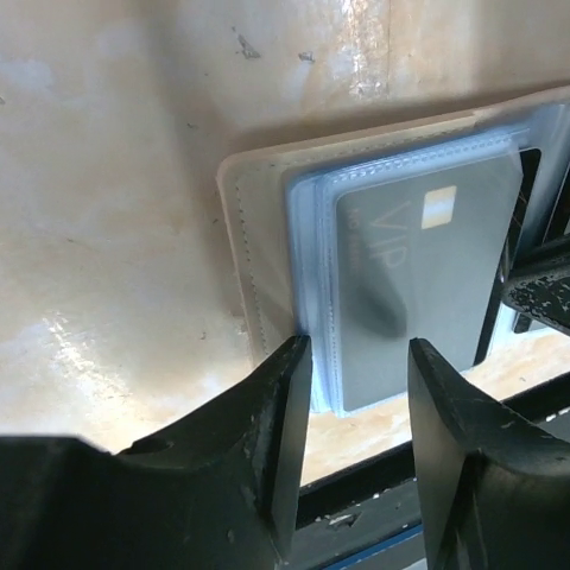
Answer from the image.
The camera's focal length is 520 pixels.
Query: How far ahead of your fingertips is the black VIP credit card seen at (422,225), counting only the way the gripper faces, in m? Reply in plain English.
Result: Around 0.017 metres forward.
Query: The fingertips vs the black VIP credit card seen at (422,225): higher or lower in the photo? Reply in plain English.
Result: In the photo, the fingertips appear lower than the black VIP credit card seen at (422,225).
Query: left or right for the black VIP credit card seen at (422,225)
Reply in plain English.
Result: Confirmed: right.
